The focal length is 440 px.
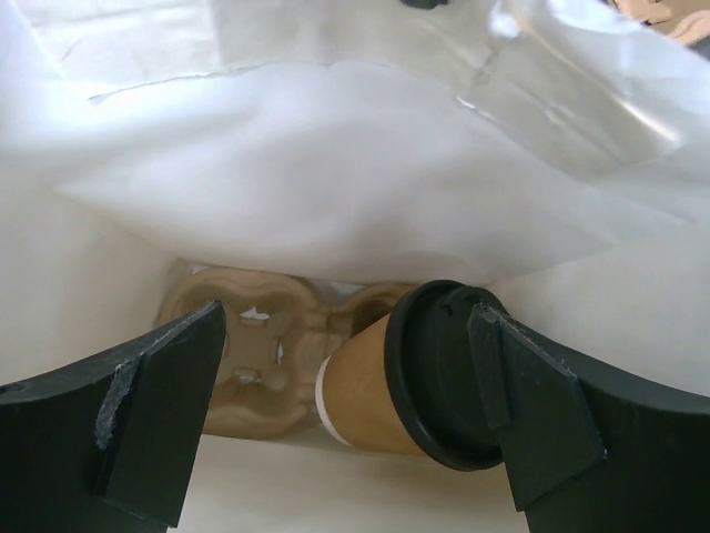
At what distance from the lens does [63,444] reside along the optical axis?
69 millimetres

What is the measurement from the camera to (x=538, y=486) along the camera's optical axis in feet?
0.33

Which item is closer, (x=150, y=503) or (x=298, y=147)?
(x=150, y=503)

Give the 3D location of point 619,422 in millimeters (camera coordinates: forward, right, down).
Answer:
(70, 43, 25)

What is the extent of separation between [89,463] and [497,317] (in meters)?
0.11

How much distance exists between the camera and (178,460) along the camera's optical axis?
0.369 feet

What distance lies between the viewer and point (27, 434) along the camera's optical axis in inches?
2.42

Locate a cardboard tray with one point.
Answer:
(239, 361)

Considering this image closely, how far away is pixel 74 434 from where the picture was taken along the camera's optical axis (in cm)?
7.2

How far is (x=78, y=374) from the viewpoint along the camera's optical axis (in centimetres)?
8.4

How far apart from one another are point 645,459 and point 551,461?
33mm

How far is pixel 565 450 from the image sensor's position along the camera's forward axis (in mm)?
88

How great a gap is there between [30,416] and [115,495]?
32 mm

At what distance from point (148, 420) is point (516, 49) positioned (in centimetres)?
11.4

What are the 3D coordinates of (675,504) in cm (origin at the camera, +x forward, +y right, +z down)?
(6.2, 4.6, 3.4)

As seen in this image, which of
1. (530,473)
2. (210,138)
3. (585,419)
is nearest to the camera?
(585,419)

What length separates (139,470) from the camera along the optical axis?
0.09m

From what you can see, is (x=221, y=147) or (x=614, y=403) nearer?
(x=614, y=403)
